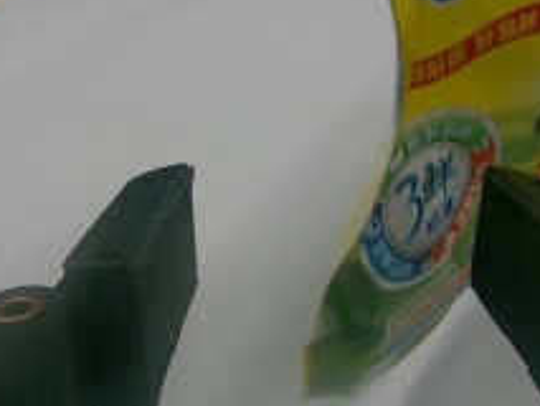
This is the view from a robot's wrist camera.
Which lies at a shorter distance from the camera: the pouch at (472, 110) or the spot at pixel (221, 110)?
Answer: The pouch at (472, 110)
Which is nearest the camera out of the spot at pixel (143, 168) and the spot at pixel (500, 247)?
Answer: The spot at pixel (500, 247)
I'd like the distance from the camera to the spot at pixel (239, 313). [centimetres] Round it.
Answer: 23 centimetres
Depth reading at the spot at pixel (381, 74), in centimetres? Round it.
Answer: 36 centimetres
Need depth of the spot at pixel (467, 333) from the camera. [centimetres] Round it.
Answer: 22 centimetres
